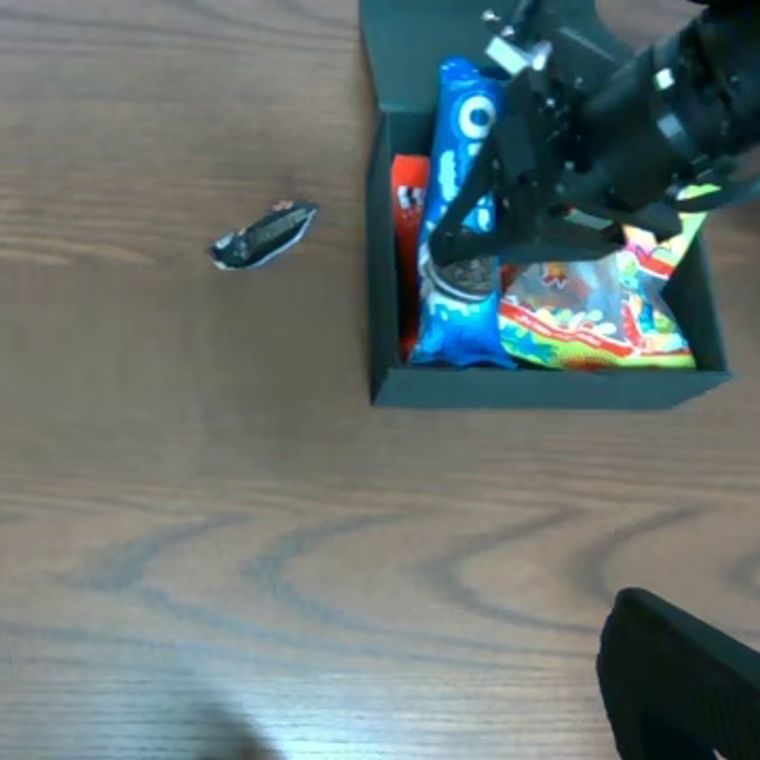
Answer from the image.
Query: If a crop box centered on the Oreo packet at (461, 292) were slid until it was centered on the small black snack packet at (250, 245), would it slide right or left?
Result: Left.
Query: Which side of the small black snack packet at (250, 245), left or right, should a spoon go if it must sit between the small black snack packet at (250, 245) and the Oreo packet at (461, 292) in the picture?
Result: Right.
